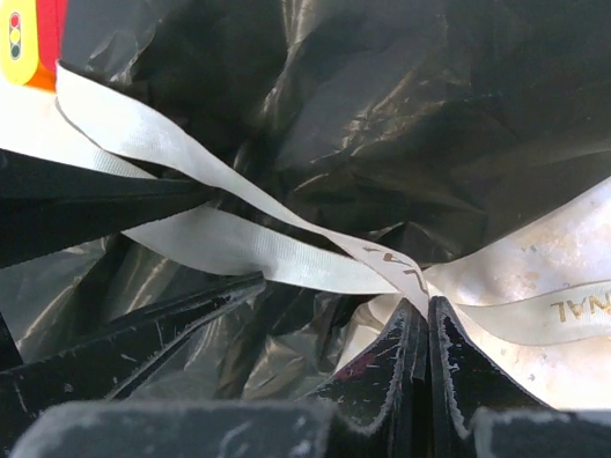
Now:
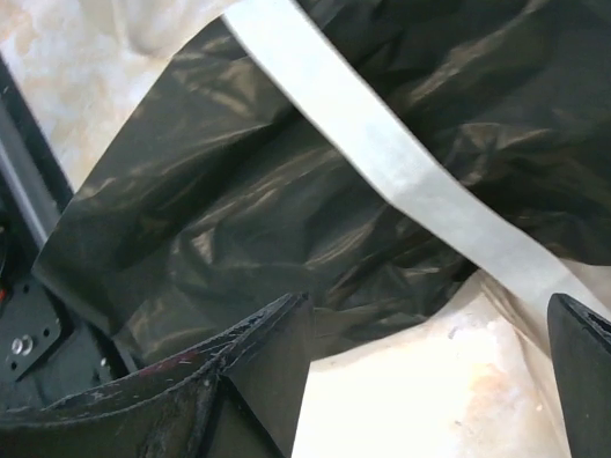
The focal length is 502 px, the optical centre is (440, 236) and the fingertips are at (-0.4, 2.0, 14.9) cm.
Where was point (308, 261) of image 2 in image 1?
[186, 365]
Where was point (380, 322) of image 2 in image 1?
[294, 393]
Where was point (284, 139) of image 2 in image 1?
[128, 260]
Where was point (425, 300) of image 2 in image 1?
[316, 355]
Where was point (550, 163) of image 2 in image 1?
[342, 186]
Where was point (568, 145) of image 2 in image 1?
[344, 163]
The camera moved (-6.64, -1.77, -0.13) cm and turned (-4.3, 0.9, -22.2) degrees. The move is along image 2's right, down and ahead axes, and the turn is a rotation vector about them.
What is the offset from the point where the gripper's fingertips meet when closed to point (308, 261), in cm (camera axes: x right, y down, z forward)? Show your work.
Match in image 1: (186, 365)
Lens distortion: small
Without the rotation = (186, 365) rotated by (4.3, -0.9, 22.2) degrees = (156, 221)
Shift in x = 156 - 308 = -152 px
Pixels from centre = 156 - 440 = -284 px
Depth = (focal length * move right - pixels from centre * move ahead) / shift = (502 * (-6.64) - (-284) * (-0.13)) / (-152) = (-3333.28 - 36.92) / (-152) = -3370.2 / (-152) = 22.2 cm
Right of the camera = (x - centre x) * depth / focal length = (308 - 440) * 22.2 / 502 = -5.8 cm
Down from the camera = (y - centre y) * depth / focal length = (261 - 236) * 22.2 / 502 = 1.1 cm
Offset = (right, down, depth) - fingertips = (-5.8, 1.1, 22.2) - (-0.4, 2.0, 14.9) = (-5.4, -0.9, 7.3) cm
Is that point where the fingertips would close? no
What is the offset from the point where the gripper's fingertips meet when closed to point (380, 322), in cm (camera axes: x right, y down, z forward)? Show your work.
Match in image 1: (294, 393)
Lens distortion: small
Without the rotation = (294, 393) rotated by (4.3, -0.9, 22.2) degrees = (247, 287)
Shift in x = 247 - 380 = -133 px
Pixels from centre = 247 - 440 = -193 px
Depth = (focal length * move right - pixels from centre * move ahead) / shift = (502 * (-6.64) - (-193) * (-0.13)) / (-133) = (-3333.28 - 25.09) / (-133) = -3358.37 / (-133) = 25.3 cm
Right of the camera = (x - centre x) * depth / focal length = (380 - 440) * 25.3 / 502 = -3.0 cm
Down from the camera = (y - centre y) * depth / focal length = (322 - 236) * 25.3 / 502 = 4.3 cm
Offset = (right, down, depth) - fingertips = (-3.0, 4.3, 25.3) - (-0.4, 2.0, 14.9) = (-2.6, 2.3, 10.4) cm
Is that point where the fingertips would close? no
